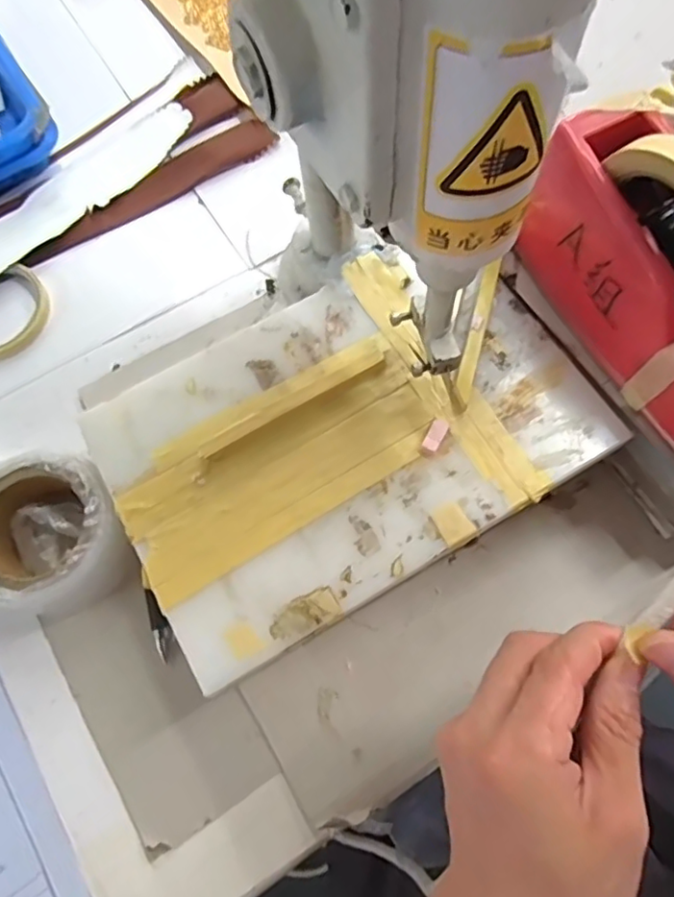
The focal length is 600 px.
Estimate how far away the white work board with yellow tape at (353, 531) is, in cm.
38.0
